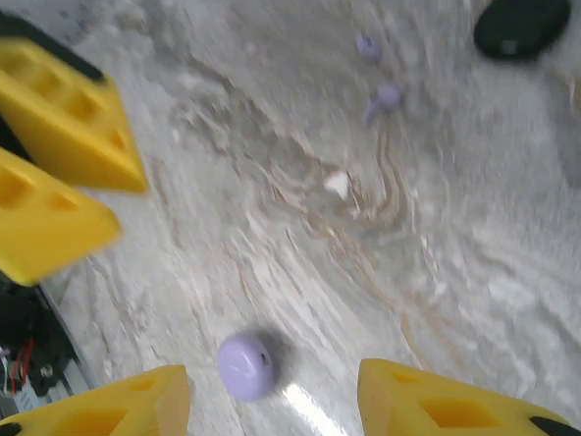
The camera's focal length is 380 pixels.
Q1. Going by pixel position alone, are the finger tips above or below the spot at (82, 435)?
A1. Above.

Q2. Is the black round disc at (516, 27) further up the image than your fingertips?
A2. Yes.

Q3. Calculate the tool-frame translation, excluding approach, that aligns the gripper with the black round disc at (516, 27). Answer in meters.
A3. 0.148 meters right; 0.087 meters up.

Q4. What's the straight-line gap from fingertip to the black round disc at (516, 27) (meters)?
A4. 0.254 meters.

